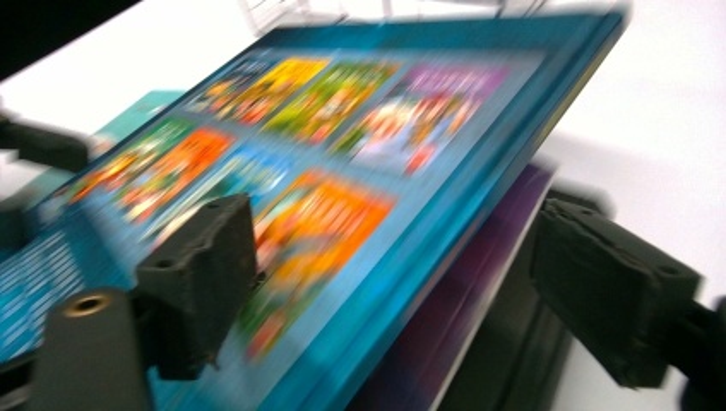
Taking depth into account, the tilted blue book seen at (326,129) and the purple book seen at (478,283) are 0.080m apart.
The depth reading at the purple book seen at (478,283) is 0.121m.
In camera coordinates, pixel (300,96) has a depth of 0.173m.
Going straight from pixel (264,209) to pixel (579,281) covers 0.095m.
